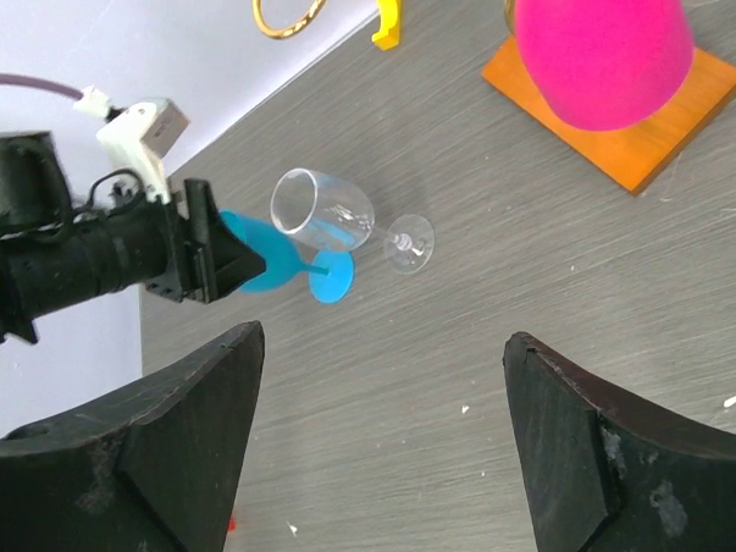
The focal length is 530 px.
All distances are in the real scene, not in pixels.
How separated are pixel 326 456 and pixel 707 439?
58.8 centimetres

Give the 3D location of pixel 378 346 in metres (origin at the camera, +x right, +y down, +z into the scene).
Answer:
(0.013, 0.080, 0.599)

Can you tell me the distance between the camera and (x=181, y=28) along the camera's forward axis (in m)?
0.69

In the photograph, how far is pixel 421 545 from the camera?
1.713ft

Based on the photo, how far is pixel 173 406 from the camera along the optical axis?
0.09 metres

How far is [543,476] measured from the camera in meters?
0.11

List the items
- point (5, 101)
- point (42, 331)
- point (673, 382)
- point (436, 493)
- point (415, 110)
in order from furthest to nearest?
point (42, 331) > point (5, 101) > point (415, 110) > point (436, 493) > point (673, 382)

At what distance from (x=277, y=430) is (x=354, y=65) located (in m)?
0.49

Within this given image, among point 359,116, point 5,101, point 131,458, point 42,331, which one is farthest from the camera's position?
point 42,331

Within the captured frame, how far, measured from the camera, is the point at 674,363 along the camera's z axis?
1.342ft

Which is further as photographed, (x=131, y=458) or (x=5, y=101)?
(x=5, y=101)

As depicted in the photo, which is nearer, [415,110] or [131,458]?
[131,458]

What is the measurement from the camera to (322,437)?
0.63 meters

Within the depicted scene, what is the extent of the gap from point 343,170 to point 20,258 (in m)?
0.42

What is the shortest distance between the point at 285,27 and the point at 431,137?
0.28m

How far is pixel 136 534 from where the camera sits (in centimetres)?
7.9

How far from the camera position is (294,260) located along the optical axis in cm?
58.1

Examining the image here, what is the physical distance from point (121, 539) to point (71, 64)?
0.81 meters

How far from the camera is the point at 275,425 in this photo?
2.240 ft

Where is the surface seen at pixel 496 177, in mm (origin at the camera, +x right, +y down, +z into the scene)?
(133, -101, 540)

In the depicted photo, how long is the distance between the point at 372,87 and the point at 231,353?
60.8cm

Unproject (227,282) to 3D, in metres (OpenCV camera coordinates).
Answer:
(-0.120, 0.006, 0.459)

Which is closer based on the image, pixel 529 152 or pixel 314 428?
pixel 529 152
